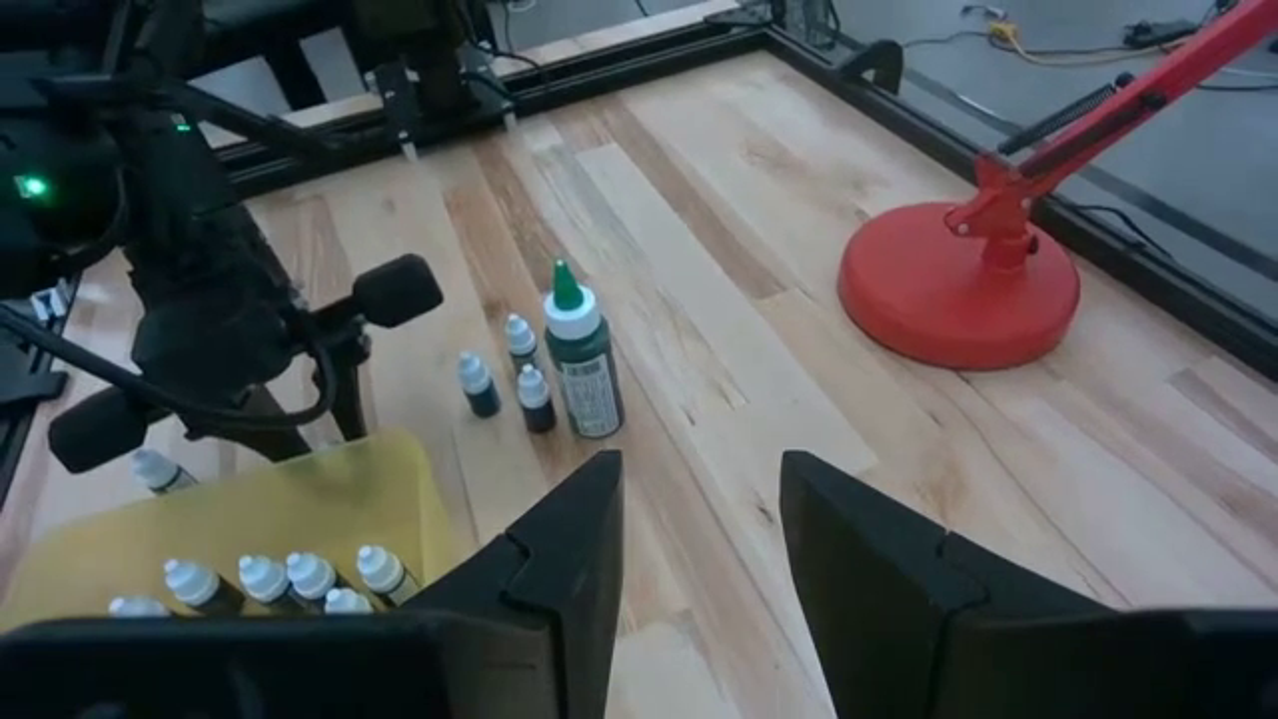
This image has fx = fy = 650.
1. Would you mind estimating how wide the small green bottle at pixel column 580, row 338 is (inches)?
1.3
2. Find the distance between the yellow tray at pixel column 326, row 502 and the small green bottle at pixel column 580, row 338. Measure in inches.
6.1
